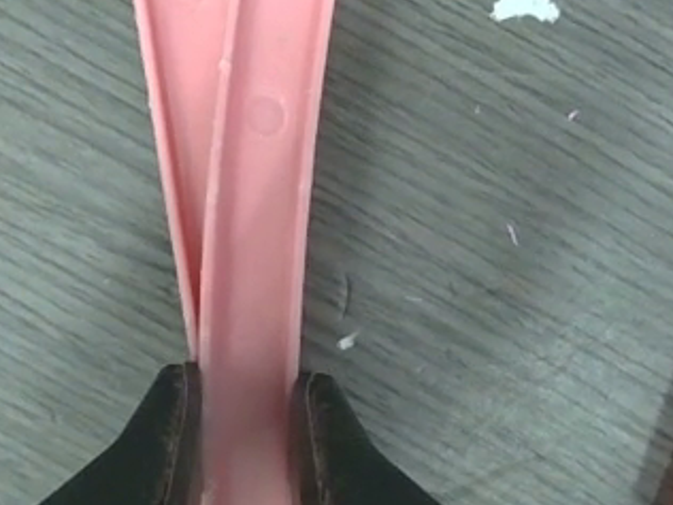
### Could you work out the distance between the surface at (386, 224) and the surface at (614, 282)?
1.6 inches

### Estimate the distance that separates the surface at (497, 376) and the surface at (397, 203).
1.3 inches

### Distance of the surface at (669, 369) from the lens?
6.3 inches

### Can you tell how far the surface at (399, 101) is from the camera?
6.1 inches

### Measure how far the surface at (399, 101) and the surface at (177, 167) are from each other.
1.5 inches

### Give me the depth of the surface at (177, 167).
6.0 inches

